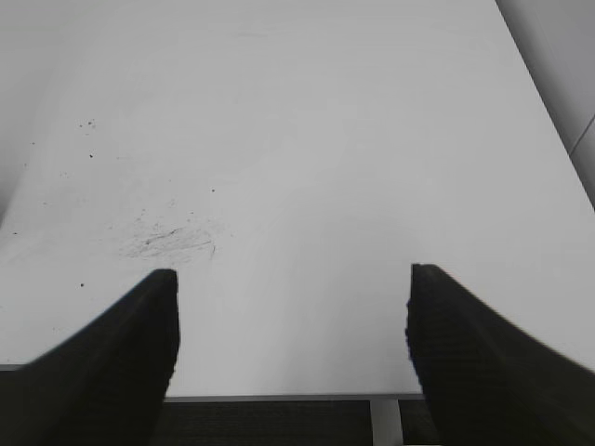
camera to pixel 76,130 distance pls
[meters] Estimated at 0.495 meters.
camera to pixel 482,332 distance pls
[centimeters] Estimated at 8.5 centimeters.
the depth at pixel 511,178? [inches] About 17.4 inches.
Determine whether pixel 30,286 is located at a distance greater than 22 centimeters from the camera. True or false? true
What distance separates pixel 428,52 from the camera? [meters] It's roughly 0.559 meters from the lens.
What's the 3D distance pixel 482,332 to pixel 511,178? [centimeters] Looks like 39.9 centimeters.
